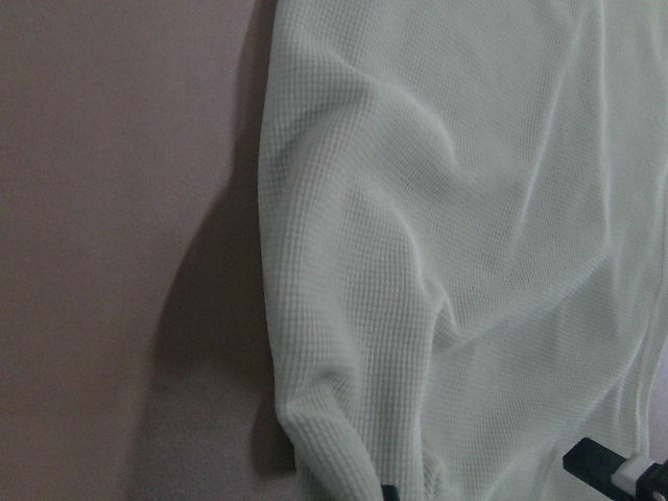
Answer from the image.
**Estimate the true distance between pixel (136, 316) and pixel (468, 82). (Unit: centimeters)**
18.3

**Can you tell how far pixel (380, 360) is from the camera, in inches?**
7.5

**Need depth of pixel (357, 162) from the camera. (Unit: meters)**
0.184

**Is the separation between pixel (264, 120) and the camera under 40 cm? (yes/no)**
Yes

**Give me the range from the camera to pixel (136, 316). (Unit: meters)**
0.155

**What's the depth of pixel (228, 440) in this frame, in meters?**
0.172

